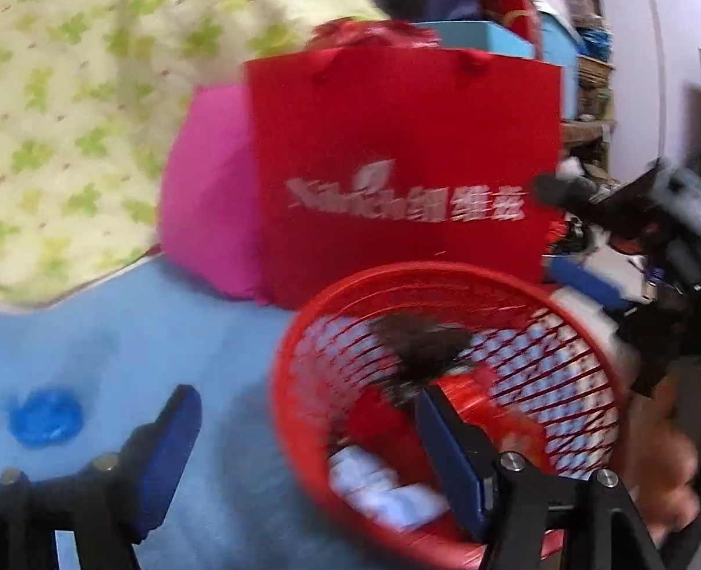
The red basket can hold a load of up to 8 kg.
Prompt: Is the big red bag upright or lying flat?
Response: The big red bag is standing upright.

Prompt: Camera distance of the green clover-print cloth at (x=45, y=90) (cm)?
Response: Approximately 57.2 centimeters

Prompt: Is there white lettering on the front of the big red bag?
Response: Yes, the big red bag has white lettering on its front.

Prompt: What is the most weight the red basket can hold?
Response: The red basket can hold up to 8 kg.

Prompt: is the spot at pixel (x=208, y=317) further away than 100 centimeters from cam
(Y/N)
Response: N

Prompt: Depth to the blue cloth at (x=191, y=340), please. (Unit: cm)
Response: Approximately 43.4 centimeters

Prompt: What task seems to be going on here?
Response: Putting crumpled items into a basket

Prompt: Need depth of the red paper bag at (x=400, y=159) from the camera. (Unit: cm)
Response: Approximately 32.0 centimeters

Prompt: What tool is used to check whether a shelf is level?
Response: A spirit level

